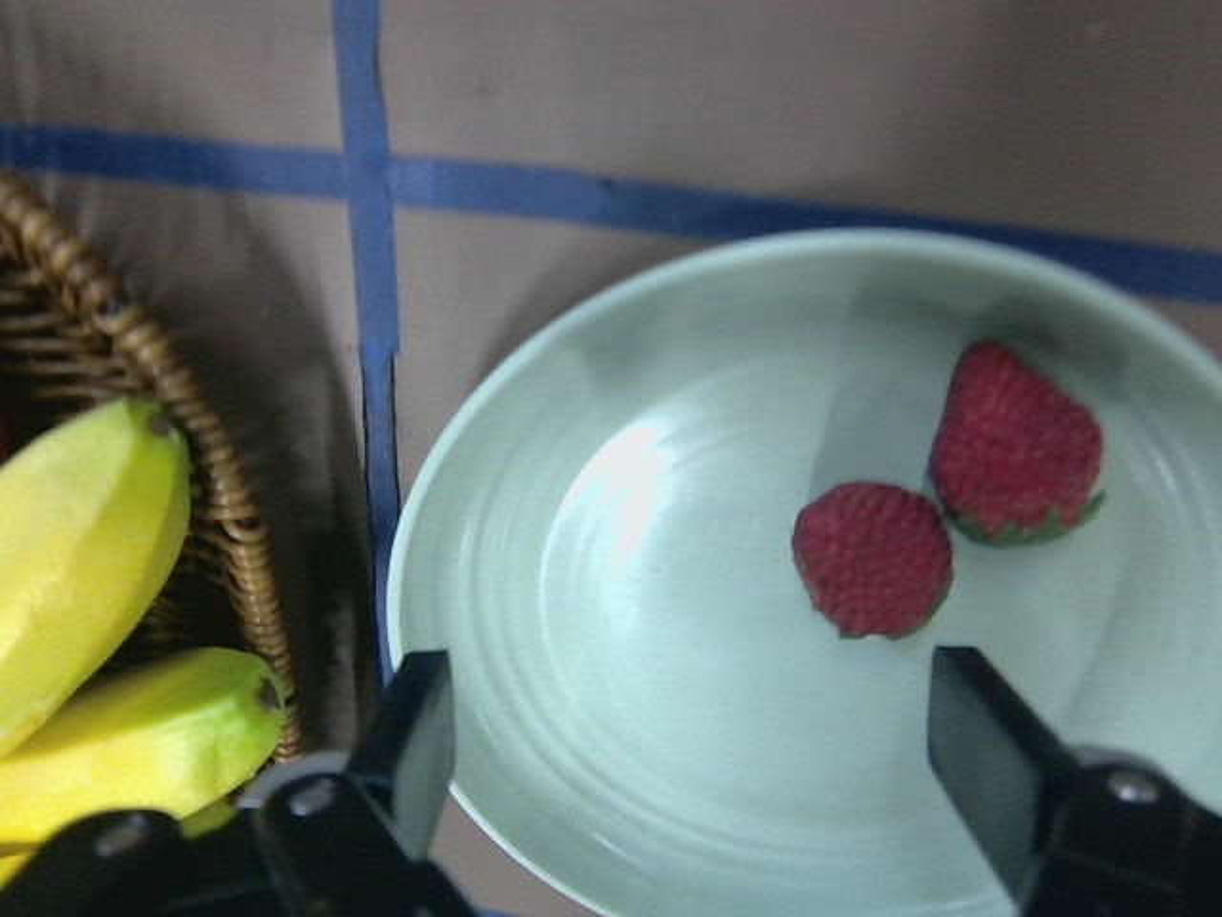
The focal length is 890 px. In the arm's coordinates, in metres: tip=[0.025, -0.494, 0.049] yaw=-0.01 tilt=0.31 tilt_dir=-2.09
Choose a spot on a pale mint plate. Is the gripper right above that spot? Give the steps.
Pale mint plate: at (680, 746)
Where the gripper would land: (712, 532)
Gap right in the picture: about -0.007 m
Gap up in the picture: about -0.064 m
Picture right, in the arm's axes = (cos(yaw), sin(yaw)) = (cos(-0.01), sin(-0.01)) = (1.000, -0.010)
Picture up, in the arm's axes = (-sin(yaw), cos(yaw)) = (0.010, 1.000)
Move = gap right * picture right + gap up * picture up = -0.007 * (1.000, -0.010) + (-0.064) * (0.010, 1.000) = (-0.008, -0.064) m
Goal = tip + move = (0.025, -0.494) + (-0.008, -0.064) = (0.017, -0.558) m
Length of the move = sqrt((-0.008)^2 + (-0.064)^2) = 0.064 m
Lined up (within 0.02 m)? 0.064 >= 0.02, so no
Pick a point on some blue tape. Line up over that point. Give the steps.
Blue tape: at (531, 191)
Where the gripper would land: (712, 532)
Gap right in the picture: about -0.038 m
Gap up in the picture: about 0.074 m
Picture right, in the arm's axes = (cos(yaw), sin(yaw)) = (cos(-0.01), sin(-0.01)) = (1.000, -0.010)
Picture up, in the arm's axes = (-sin(yaw), cos(yaw)) = (0.010, 1.000)
Move = gap right * picture right + gap up * picture up = -0.038 * (1.000, -0.010) + 0.074 * (0.010, 1.000) = (-0.037, 0.074) m
Goal = tip + move = (0.025, -0.494) + (-0.037, 0.074) = (-0.012, -0.420) m
Length of the move = sqrt((-0.037)^2 + 0.074^2) = 0.083 m
Lined up before moving (within 0.02 m)? 0.083 >= 0.02, so no
